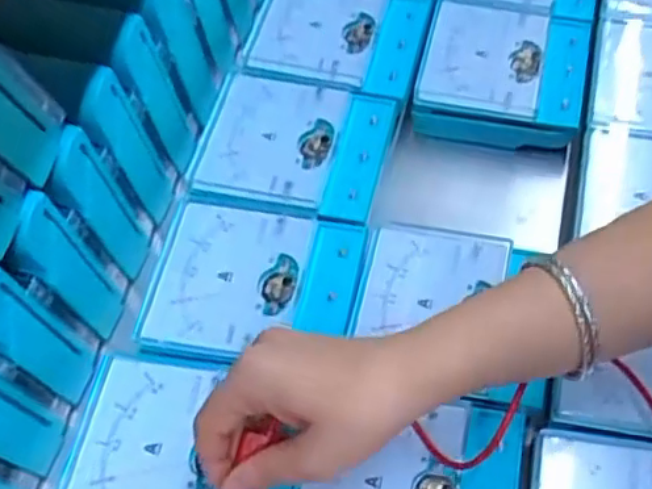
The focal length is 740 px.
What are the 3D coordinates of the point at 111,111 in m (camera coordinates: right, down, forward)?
(-0.115, -0.073, 0.436)

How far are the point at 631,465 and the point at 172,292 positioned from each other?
0.880 feet

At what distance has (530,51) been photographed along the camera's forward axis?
49.8 cm

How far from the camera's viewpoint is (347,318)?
16.73 inches

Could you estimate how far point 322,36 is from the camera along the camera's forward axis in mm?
527

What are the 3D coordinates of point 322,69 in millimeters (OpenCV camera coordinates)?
(0, -118, 508)

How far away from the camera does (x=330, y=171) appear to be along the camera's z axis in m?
0.472

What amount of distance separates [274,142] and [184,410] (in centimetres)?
17.9

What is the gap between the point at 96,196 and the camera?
0.432 meters

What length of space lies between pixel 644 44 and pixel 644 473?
29.7 centimetres

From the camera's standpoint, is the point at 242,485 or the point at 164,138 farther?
the point at 164,138

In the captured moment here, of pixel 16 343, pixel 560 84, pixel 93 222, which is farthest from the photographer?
pixel 560 84

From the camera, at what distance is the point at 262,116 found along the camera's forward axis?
1.635 ft

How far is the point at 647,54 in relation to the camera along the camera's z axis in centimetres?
48.1

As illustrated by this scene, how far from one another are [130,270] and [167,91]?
0.114m

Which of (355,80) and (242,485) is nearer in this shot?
(242,485)

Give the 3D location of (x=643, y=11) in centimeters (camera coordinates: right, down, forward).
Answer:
(22.6, -16.7, 50.3)

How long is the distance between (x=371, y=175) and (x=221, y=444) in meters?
0.208

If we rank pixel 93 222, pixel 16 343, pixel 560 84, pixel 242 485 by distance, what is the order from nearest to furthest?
pixel 242 485 → pixel 16 343 → pixel 93 222 → pixel 560 84

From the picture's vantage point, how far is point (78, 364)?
0.442m

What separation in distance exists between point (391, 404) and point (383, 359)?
1.9cm

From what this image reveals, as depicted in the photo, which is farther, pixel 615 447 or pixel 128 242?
pixel 128 242

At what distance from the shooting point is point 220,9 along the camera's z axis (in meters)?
0.538
